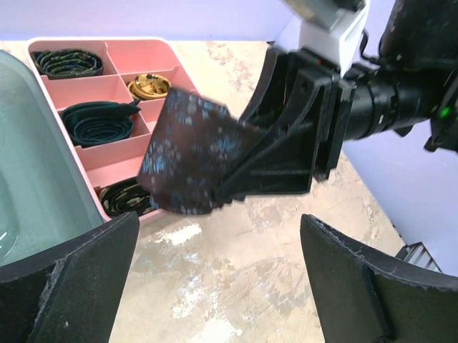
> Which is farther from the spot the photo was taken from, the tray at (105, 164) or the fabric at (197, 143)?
The tray is deeper.
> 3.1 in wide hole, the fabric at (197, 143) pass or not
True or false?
true
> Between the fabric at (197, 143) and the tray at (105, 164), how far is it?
0.304 m or so.
